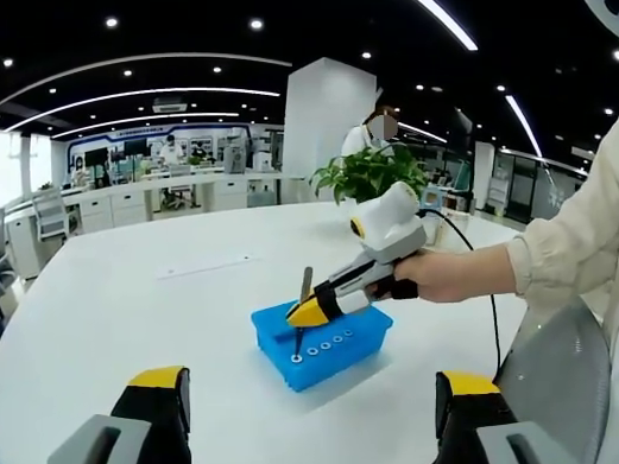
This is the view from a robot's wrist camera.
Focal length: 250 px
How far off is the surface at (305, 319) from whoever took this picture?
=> I'd say 0.264 m.
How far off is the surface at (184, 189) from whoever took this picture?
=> I'd say 4.588 m.
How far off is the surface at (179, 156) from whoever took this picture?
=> I'd say 4.851 m.
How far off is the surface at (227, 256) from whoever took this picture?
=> I'd say 0.635 m.
